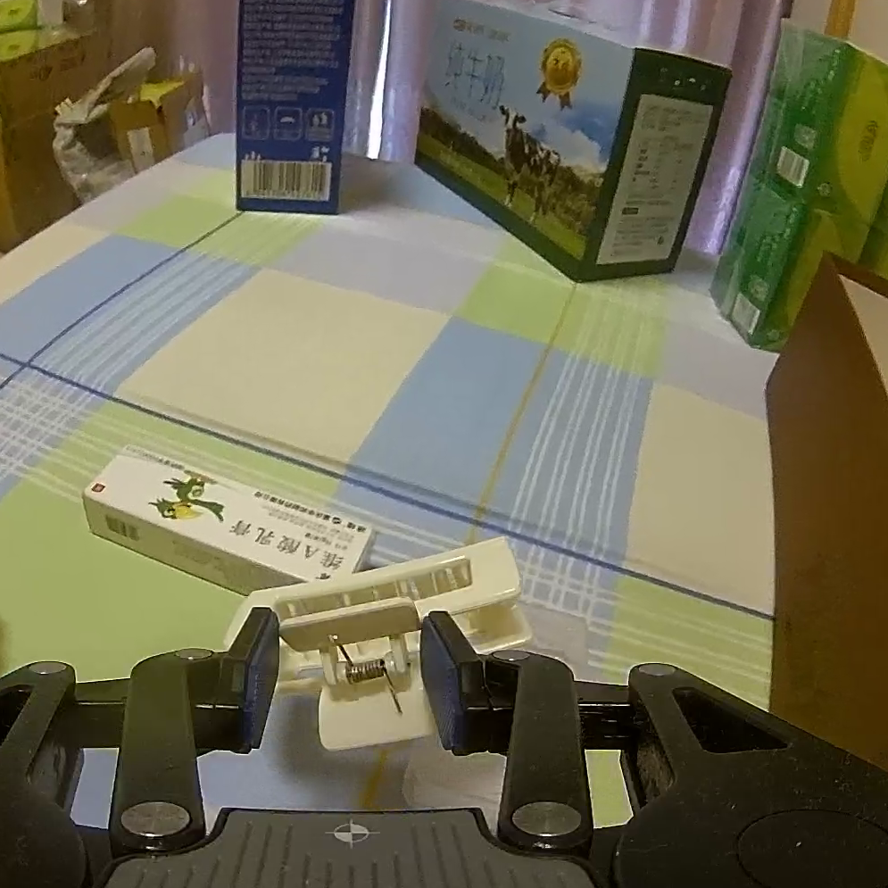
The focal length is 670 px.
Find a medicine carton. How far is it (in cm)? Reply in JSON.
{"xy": [228, 524], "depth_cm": 27.7}
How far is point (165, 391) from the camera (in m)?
0.376
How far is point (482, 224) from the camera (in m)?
0.576
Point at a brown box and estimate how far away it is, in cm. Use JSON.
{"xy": [834, 528], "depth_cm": 24.5}
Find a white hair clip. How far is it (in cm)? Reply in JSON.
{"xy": [393, 609], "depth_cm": 15.0}
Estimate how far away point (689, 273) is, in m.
0.556
